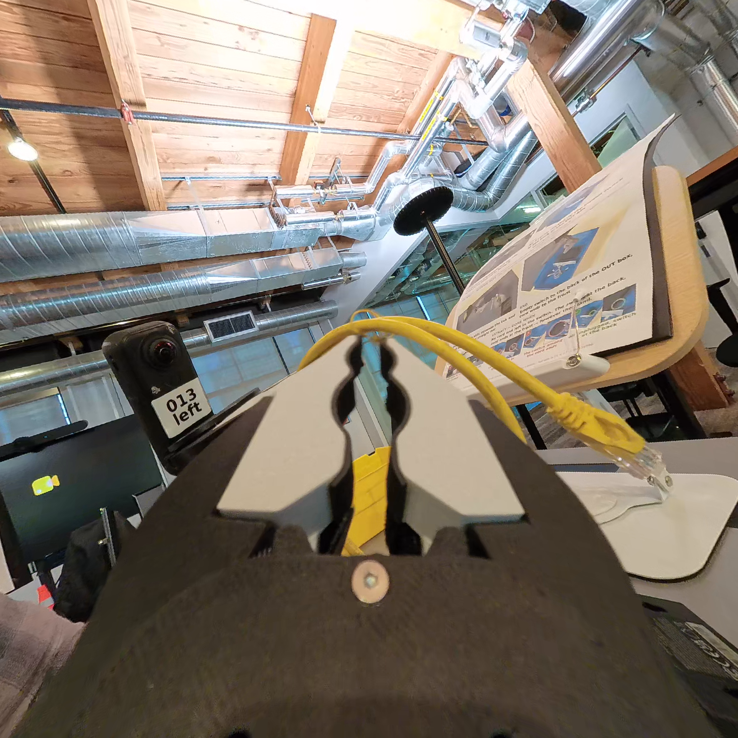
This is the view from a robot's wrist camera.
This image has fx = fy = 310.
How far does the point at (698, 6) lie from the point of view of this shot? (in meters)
2.127 m.

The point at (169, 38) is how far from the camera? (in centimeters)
188.5 cm.

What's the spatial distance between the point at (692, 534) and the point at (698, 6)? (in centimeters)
379.1 cm.

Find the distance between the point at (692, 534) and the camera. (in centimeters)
26.2 cm.

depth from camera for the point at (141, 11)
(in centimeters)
173.5 cm.

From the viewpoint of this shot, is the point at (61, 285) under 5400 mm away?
Yep.

